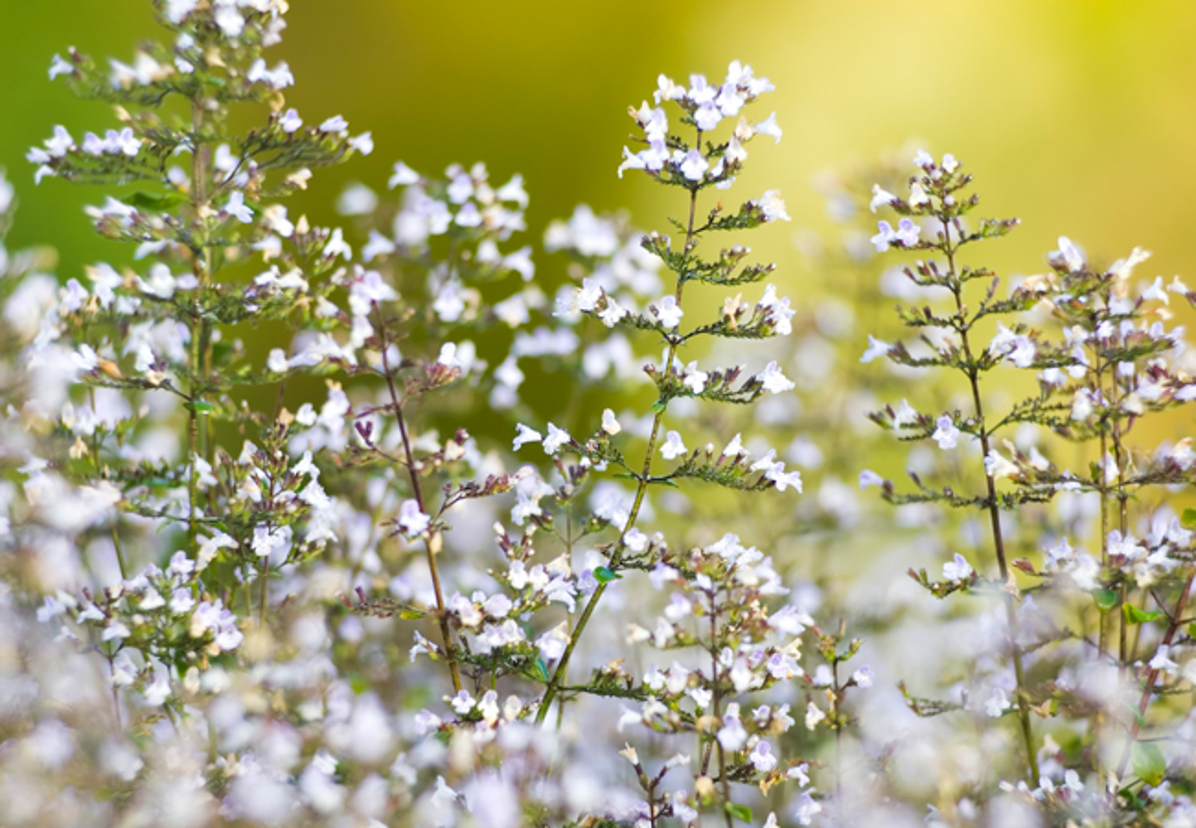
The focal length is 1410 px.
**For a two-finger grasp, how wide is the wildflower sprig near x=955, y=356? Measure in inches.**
1.9 inches.

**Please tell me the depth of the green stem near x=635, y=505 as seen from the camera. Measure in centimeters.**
38.9 centimeters.

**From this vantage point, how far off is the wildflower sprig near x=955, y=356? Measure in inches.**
15.7 inches.

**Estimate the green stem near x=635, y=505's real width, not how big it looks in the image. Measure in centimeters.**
0.2 centimeters.

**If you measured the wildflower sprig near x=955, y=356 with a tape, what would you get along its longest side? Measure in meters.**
0.181 meters.

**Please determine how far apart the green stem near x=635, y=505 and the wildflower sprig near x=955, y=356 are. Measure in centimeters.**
10.1 centimeters.

